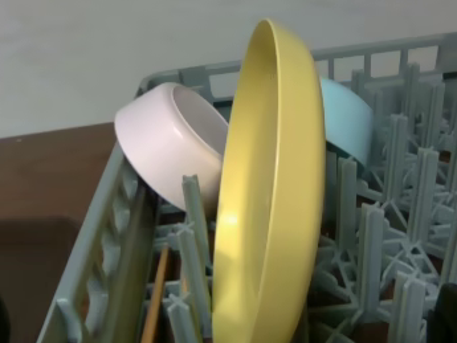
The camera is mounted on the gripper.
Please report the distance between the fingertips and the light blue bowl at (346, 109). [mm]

Close to 271 mm.

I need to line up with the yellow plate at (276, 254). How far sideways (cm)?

Roughly 2.1 cm to the right.

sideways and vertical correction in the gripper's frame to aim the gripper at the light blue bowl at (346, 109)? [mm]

It's 102 mm to the right and 26 mm down.

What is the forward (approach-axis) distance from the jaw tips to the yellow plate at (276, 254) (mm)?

The yellow plate at (276, 254): 48 mm.

